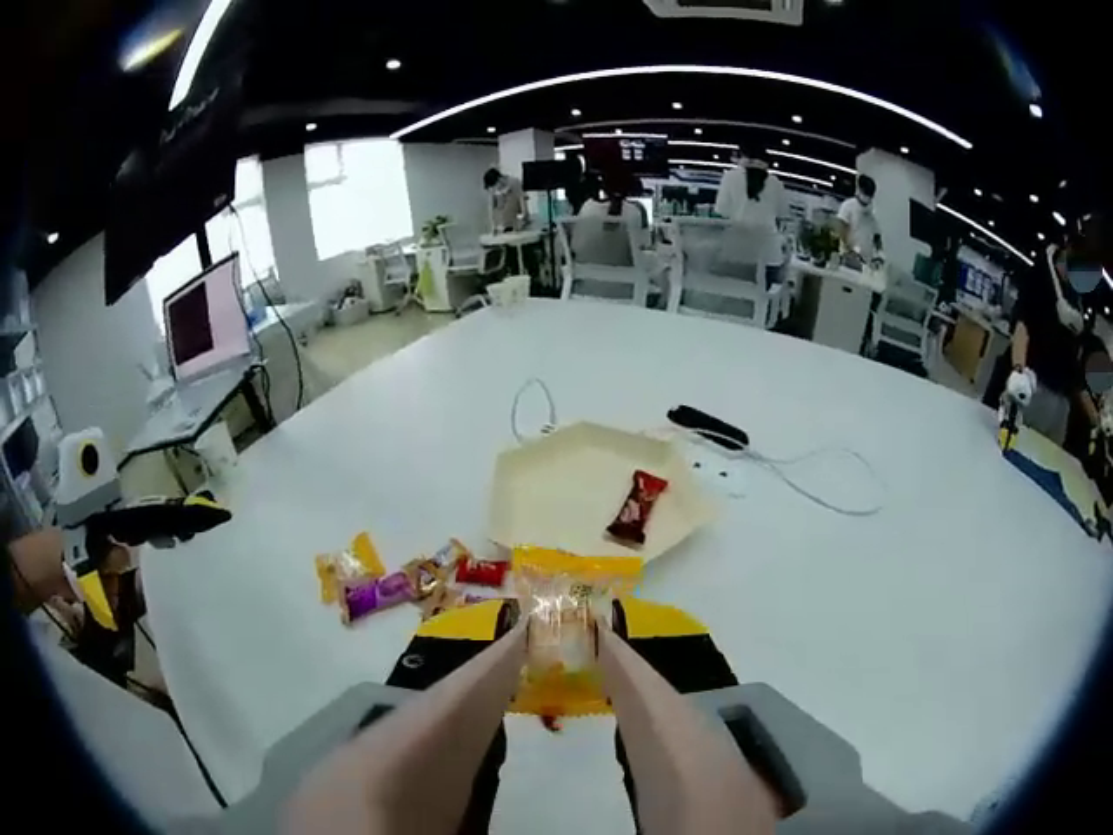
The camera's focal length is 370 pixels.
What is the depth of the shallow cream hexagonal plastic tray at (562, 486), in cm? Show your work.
Real size ≈ 21.9 cm
Edges: (494, 479), (710, 502)
Size in pixels = sqrt((710 - 494)^2 + (502 - 479)^2) = 217 px
Distance from the camera = focal length * real size / size in pixels = 370 * 21.9 / 217 = 37.3 cm
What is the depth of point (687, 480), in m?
0.351
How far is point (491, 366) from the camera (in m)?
0.667
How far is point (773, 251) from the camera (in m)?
1.394
